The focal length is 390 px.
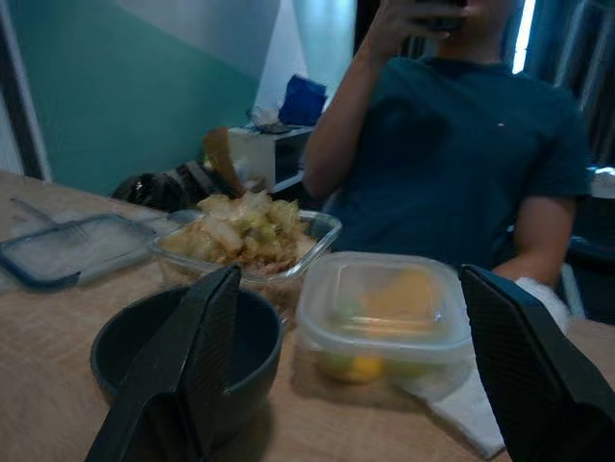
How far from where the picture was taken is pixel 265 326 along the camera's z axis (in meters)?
0.229

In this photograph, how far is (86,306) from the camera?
34.2 cm

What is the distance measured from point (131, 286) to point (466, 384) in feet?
1.003

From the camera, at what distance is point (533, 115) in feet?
1.982

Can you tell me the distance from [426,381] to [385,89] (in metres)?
0.530

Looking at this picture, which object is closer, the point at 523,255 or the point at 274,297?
the point at 274,297

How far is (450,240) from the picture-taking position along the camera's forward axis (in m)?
0.622

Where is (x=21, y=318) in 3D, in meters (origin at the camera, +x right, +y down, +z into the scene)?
(-0.244, 0.077, 0.324)

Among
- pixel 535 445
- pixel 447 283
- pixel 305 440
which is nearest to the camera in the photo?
pixel 535 445

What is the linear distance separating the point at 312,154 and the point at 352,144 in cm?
7.5

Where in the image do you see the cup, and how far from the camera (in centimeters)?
(255, 383), 18.6 centimeters

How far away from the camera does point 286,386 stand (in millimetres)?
263

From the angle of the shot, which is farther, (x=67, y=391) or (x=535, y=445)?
(x=67, y=391)

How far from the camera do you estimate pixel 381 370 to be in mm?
259

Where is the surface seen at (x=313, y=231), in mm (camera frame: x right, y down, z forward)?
(5, 4, 396)

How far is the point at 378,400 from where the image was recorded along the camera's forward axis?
253 mm

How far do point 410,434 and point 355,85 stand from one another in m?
0.547

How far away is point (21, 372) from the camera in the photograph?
268 millimetres
